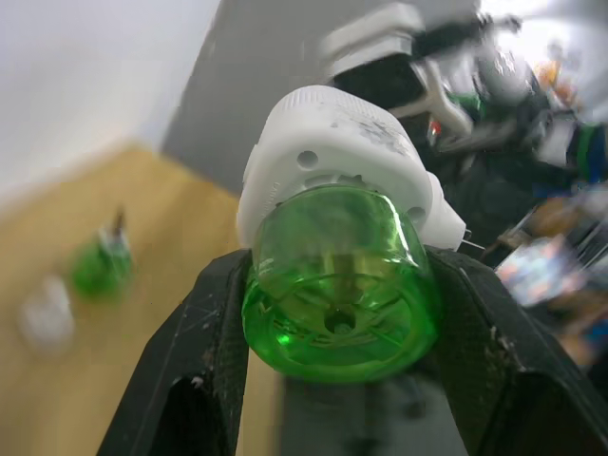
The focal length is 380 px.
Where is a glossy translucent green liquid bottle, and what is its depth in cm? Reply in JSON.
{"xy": [340, 308], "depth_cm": 7.7}
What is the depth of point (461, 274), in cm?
7.5
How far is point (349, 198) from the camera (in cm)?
8.7
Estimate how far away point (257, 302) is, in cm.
7.5
